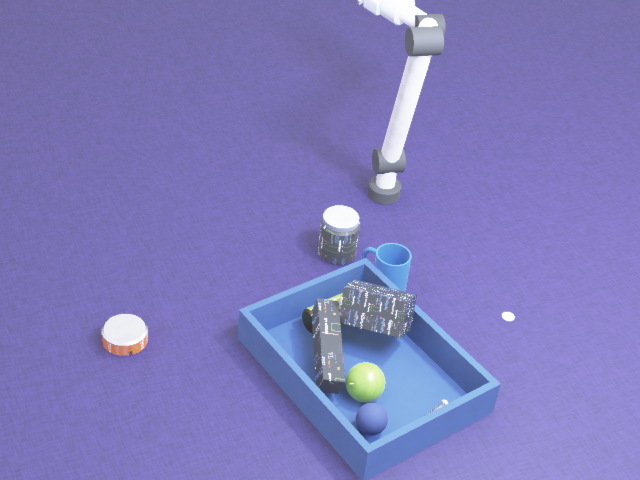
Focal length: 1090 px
(1) Taking depth into account, what's the distance between the jar at <339, 235> and the can at <124, 334>? Reply in plain English.
Solution: That's roughly 49 cm.
(2) Which of the spot at pixel <253, 458> and the spot at pixel <52, 246> is at the greater distance from the camera? Reply in plain English.
Solution: I'd go with the spot at pixel <52, 246>.
(3) How much distance separates the camera from the jar at <339, 235>? Reply in plain English.
Solution: Roughly 222 cm.
(4) Estimate the camera's range to the box at <328, 346>. Reply in plain English.
Solution: It's about 199 cm away.
(5) Let me know the depth of the can at <124, 334>. Reply in plain English.
Solution: 202 cm from the camera.
